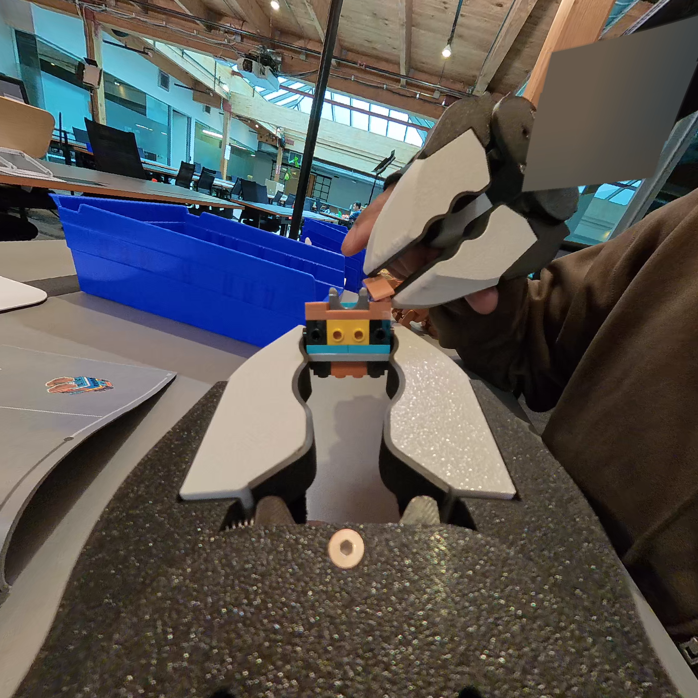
For the spot at pixel (684, 342) and the spot at pixel (240, 421), how much farther from the camera is the first?

5.2 in

Which one is deeper in the image, the spot at pixel (327, 425) or the spot at pixel (231, 339)?

The spot at pixel (231, 339)

Depth to the spot at pixel (695, 232), please.

8.9 in

Please compare the spot at pixel (436, 294) and the spot at pixel (164, 199) and say which is nearer to the camera.

The spot at pixel (436, 294)

How far off is the spot at pixel (684, 342) from the spot at pixel (240, 421)?

11.8 in

